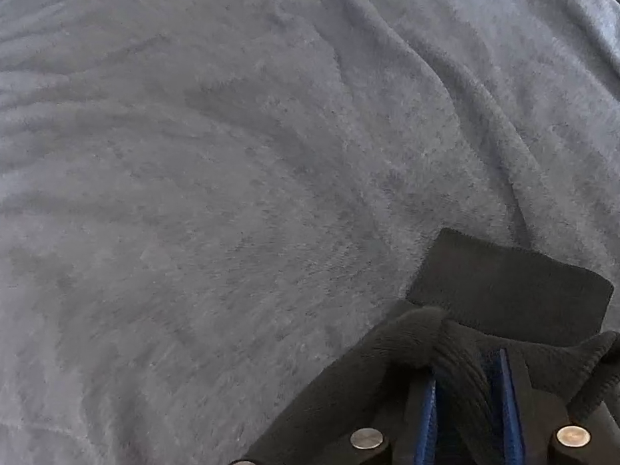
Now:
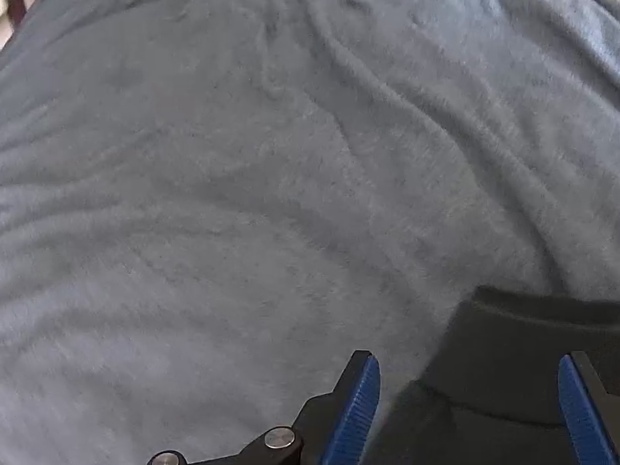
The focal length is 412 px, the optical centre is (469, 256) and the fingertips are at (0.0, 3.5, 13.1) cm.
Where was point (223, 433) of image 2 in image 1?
[151, 337]
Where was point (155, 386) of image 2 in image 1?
[95, 278]
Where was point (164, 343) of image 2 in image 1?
[114, 236]
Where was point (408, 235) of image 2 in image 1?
[380, 165]
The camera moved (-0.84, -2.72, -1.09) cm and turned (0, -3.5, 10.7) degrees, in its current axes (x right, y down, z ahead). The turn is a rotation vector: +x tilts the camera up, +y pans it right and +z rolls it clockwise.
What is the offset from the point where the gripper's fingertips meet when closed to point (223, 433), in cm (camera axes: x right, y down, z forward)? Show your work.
Same point in image 1: (151, 337)
Lens distortion: too large to triangulate
Estimated depth ≈ 17.9 cm
Right of the camera ≈ -13.3 cm
Down from the camera ≈ 9.7 cm
From the fingertips = (right, down, depth) - fingertips = (-13.3, 9.7, 17.9) - (0.0, 3.5, 13.1) = (-13.3, 6.2, 4.8) cm
Between the fingers? no
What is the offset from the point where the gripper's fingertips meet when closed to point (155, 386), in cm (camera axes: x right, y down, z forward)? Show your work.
Same point in image 1: (95, 278)
Lens distortion: too large to triangulate
Estimated depth ≈ 18.3 cm
Right of the camera ≈ -18.6 cm
Down from the camera ≈ 7.8 cm
From the fingertips = (right, down, depth) - fingertips = (-18.6, 7.8, 18.3) - (0.0, 3.5, 13.1) = (-18.6, 4.3, 5.2) cm
Between the fingers? no
